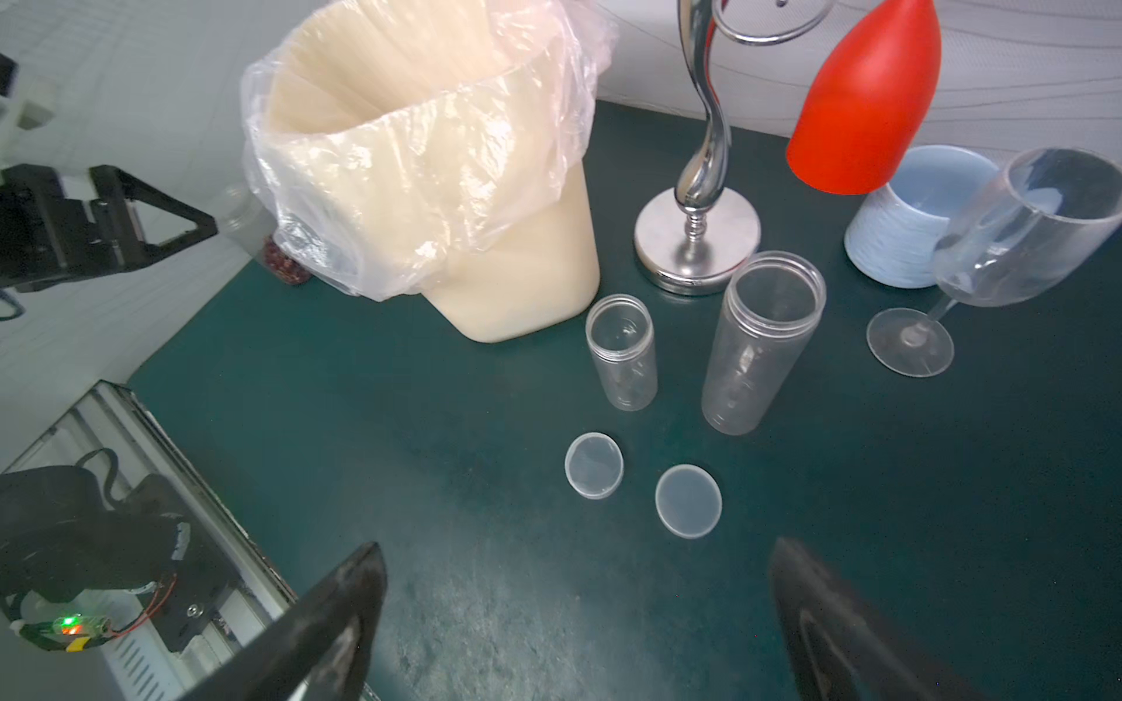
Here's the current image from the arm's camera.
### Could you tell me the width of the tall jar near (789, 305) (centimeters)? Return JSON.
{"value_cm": 5.6}

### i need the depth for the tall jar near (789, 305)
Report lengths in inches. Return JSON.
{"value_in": 10.0}

